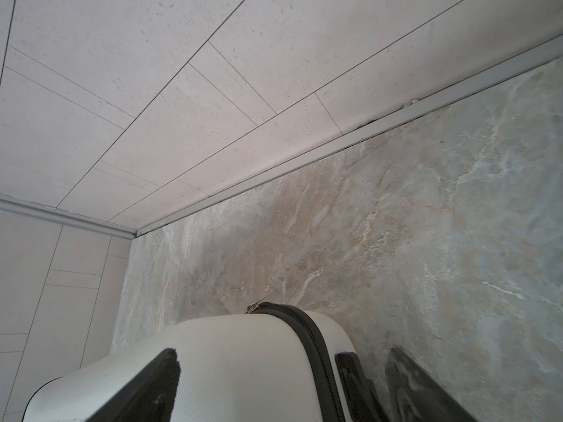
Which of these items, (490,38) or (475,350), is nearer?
(475,350)

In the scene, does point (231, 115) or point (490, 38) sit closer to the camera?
point (490, 38)

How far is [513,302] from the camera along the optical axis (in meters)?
0.198

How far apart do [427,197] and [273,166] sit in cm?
27.3

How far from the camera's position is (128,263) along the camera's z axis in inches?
28.34

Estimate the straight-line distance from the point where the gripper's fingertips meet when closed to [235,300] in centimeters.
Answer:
32.4

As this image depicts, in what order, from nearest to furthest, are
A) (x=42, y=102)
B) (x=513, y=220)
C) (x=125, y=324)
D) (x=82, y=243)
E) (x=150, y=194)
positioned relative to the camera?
(x=513, y=220) → (x=42, y=102) → (x=150, y=194) → (x=125, y=324) → (x=82, y=243)

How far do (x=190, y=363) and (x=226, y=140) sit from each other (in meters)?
0.334

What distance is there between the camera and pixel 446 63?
0.283m

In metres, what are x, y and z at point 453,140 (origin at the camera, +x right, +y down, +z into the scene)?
(0.185, -0.070, 0.264)

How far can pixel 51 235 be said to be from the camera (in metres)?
0.638

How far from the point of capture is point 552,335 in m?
0.180

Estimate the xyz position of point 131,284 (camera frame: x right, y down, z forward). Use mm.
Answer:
(-437, 201, 669)

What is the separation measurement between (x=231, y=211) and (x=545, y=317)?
1.402ft

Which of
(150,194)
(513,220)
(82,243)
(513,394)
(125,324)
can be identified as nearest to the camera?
(513,394)

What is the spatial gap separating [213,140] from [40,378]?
0.729 m

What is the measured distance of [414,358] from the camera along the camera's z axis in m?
0.224

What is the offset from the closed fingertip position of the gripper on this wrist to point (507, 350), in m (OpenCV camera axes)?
(0.188, 0.050, 0.100)

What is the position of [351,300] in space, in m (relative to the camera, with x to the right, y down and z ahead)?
(0.083, 0.100, 0.278)

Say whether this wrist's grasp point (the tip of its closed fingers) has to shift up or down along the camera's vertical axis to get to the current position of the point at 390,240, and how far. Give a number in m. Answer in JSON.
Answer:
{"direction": "up", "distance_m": 0.024}

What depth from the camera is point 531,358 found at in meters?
0.182

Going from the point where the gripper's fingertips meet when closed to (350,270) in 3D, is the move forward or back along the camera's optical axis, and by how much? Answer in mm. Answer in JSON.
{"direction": "forward", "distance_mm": 198}

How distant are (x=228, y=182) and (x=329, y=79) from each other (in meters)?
0.292

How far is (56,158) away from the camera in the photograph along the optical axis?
44.3 cm

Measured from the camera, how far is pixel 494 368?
0.627ft

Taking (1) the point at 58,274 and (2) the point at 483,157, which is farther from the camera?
(1) the point at 58,274

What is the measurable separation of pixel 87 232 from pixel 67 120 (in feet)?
1.527
